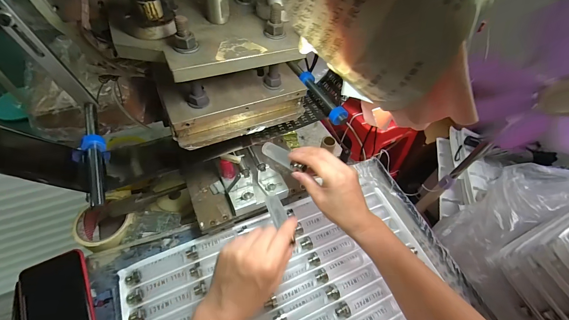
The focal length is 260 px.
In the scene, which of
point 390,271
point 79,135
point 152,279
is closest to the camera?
point 390,271

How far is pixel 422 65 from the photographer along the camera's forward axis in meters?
0.100

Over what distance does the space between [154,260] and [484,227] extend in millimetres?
597

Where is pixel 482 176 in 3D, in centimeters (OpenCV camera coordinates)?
(75.6, 6.3, 98.5)

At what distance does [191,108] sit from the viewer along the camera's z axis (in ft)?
0.967

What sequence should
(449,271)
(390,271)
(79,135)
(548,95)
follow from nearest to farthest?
1. (390,271)
2. (449,271)
3. (548,95)
4. (79,135)

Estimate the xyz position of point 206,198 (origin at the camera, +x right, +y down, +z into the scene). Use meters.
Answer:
(-0.128, 0.063, 0.420)

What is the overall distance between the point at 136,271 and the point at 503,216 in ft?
2.114

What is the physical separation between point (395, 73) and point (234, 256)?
9.03 inches

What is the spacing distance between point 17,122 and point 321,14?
6.991ft

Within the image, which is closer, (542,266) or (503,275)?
(542,266)

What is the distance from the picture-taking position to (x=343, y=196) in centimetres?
30.3

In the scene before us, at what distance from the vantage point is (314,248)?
425 millimetres

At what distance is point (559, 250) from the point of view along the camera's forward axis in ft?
1.228

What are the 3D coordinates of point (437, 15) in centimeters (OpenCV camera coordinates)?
(5.4, -5.1, 9.1)

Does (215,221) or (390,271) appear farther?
(215,221)

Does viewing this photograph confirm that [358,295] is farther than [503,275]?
No

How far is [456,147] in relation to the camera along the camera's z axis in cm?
104.9

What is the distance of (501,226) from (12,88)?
2155 mm

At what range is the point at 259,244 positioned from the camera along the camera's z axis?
27.5 centimetres

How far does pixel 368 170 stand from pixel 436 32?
1.540ft

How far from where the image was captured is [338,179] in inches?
11.75

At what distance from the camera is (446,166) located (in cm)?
101.0
